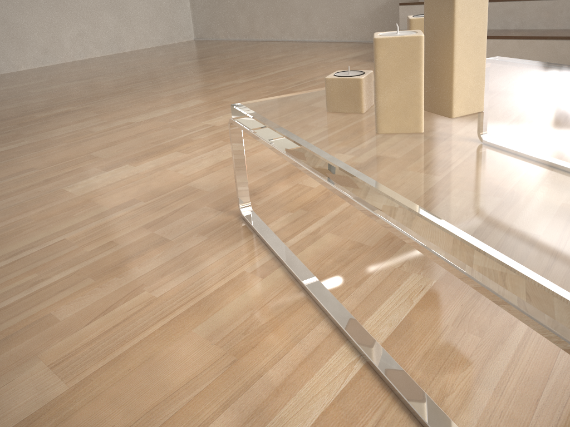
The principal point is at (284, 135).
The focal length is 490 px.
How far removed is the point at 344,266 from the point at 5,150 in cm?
135

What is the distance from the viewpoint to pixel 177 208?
1.10 m

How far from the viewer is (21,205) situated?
1.19 m

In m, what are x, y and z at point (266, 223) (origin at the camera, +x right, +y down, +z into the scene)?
(-0.04, 0.18, 1.00)

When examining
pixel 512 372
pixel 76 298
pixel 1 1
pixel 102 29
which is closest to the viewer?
pixel 512 372

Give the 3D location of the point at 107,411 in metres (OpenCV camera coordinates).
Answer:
(-0.21, 0.33, 0.58)

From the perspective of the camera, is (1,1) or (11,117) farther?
(1,1)

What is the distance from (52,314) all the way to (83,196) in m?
0.49

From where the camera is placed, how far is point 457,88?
725 mm

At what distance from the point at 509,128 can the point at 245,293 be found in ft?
1.53

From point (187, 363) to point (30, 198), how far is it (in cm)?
79

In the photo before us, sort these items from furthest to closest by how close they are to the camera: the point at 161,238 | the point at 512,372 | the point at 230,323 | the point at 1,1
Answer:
the point at 1,1, the point at 161,238, the point at 230,323, the point at 512,372

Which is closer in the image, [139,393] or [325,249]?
[139,393]

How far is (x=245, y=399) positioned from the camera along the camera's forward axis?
578 millimetres

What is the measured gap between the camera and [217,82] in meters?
2.55

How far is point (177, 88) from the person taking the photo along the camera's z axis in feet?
8.08

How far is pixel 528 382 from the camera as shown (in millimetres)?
569

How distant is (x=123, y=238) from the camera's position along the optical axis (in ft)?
3.24

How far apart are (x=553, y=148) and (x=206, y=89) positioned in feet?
6.39

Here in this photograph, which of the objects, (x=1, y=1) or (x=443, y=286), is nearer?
(x=443, y=286)

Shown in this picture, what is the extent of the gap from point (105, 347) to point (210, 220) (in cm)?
38

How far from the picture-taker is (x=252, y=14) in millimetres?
4225

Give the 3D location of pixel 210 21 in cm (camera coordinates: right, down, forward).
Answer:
(-71, -108, 461)
